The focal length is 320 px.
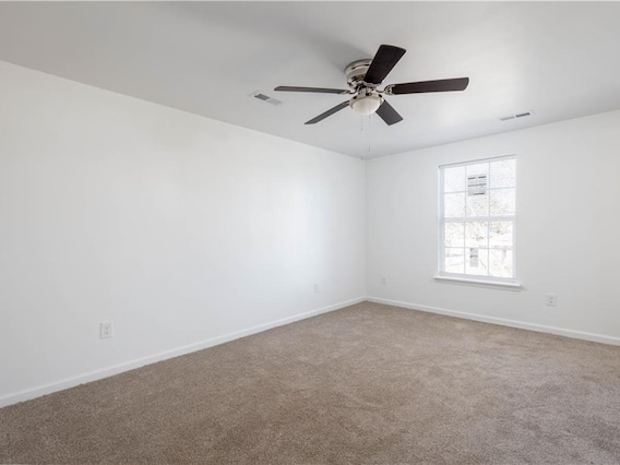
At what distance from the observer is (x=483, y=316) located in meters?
4.18

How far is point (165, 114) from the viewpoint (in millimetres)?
3025

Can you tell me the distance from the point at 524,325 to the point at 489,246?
1014mm

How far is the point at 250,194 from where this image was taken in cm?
373

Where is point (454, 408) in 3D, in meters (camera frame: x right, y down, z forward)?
(0.96, 1.17, 2.16)

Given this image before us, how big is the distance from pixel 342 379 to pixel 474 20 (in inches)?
101

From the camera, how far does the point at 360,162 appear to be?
533 centimetres

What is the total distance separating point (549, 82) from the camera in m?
2.63

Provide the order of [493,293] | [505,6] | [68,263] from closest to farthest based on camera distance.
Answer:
[505,6] < [68,263] < [493,293]

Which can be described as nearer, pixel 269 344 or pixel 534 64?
pixel 534 64

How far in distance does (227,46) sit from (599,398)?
3478 mm

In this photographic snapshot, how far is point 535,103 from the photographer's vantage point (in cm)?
306

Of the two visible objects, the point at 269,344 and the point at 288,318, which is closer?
the point at 269,344

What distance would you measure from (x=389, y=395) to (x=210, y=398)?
1.27 m

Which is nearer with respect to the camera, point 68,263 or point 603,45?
point 603,45

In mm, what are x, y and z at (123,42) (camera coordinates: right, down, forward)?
(-1165, -1192, 2019)

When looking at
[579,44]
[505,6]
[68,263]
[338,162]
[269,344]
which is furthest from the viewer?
[338,162]

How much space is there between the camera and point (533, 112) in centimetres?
332

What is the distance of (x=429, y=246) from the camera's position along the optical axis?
463 cm

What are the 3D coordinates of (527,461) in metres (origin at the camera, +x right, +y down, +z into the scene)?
(1.12, 1.18, 1.68)

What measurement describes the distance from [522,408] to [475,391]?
0.30m

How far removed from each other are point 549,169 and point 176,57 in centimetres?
393

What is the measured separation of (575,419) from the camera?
2046mm
